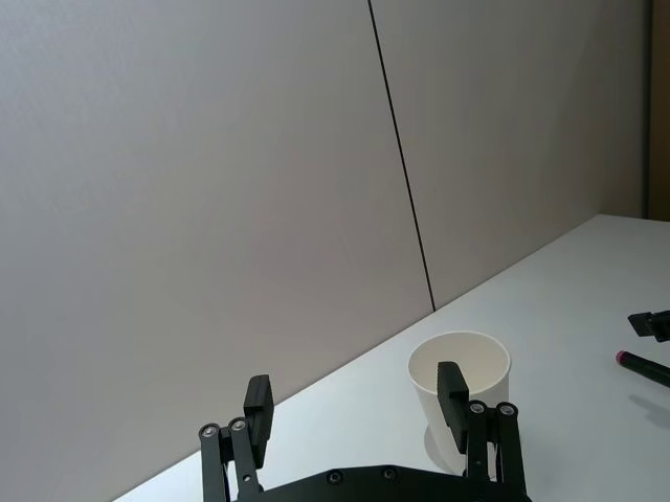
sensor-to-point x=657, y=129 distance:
882 millimetres
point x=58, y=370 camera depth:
445 millimetres
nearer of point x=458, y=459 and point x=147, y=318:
Point x=458, y=459
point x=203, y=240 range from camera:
494 millimetres
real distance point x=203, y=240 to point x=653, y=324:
460 millimetres
